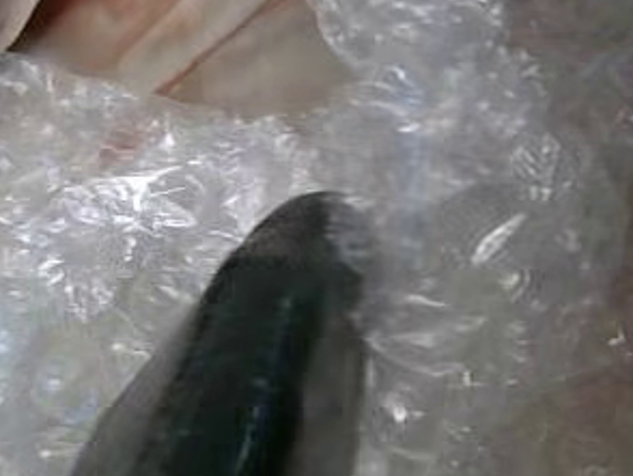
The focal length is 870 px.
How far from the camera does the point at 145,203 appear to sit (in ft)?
0.416

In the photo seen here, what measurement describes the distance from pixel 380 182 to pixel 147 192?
1.61 inches

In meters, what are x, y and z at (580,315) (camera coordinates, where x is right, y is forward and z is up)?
(0.030, 0.096, -0.009)

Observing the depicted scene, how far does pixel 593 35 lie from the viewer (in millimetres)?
102

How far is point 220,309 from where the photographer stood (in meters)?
0.070

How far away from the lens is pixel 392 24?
119mm

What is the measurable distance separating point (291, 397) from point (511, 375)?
4.4 cm

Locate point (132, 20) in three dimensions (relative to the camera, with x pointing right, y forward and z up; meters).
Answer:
(-0.042, 0.208, 0.050)

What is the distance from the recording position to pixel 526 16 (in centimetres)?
10.7

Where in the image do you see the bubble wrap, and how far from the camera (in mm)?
(9, 278), 127 mm

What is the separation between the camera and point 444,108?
106 millimetres

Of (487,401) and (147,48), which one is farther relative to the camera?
(147,48)

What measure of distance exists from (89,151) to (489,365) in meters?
0.087

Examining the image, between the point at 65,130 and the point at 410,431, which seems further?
the point at 65,130

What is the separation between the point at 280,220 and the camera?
87 millimetres

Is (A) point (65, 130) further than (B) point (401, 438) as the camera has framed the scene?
Yes

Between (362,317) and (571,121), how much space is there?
3.6 centimetres

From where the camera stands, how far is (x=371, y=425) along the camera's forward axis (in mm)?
99
